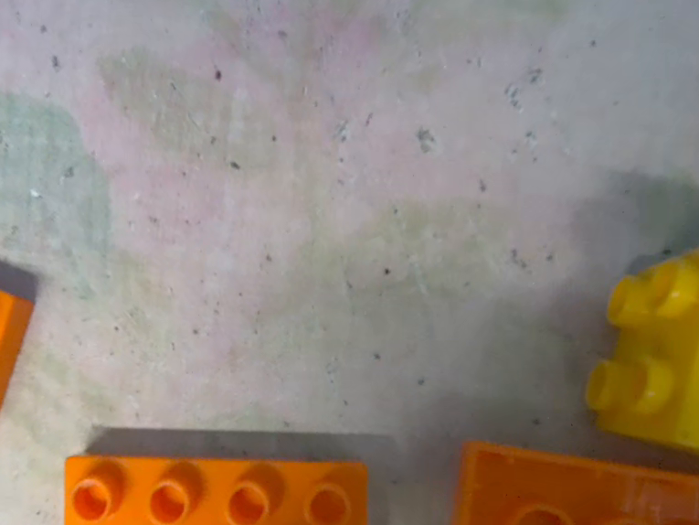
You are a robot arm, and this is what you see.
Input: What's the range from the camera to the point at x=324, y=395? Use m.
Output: 0.134 meters
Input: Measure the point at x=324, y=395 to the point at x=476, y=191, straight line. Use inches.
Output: 2.1 inches
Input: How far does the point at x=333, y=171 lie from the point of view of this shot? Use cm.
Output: 14.2 centimeters
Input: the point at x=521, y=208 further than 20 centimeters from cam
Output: no
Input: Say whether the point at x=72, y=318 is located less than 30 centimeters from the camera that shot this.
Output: yes
